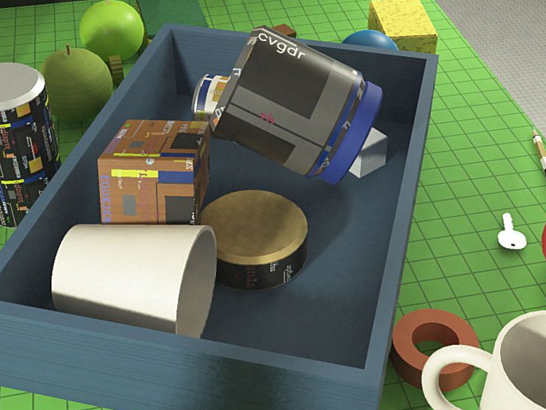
Q1. I'd like to know the distance between the can near (14, 141) and the box near (154, 173). Answer in a sentence.
A1. The distance of the can near (14, 141) from the box near (154, 173) is about 0.131 m.

Q2. Tell me how far it is between the key near (510, 237) and pixel (146, 305). Answer in a sentence.
A2. The key near (510, 237) and pixel (146, 305) sit about 0.308 m from each other.

Q3. Estimate the camera's range to pixel (146, 305). Answer in a sentence.
A3. Pixel (146, 305) lies at roughly 0.529 m from the camera.

Q4. Which one is farther, camera-wise: the box near (154, 173) or the key near (510, 237)? Answer in a sentence.
A4. Comparing the box near (154, 173) with the key near (510, 237), the object at greater depth is the key.

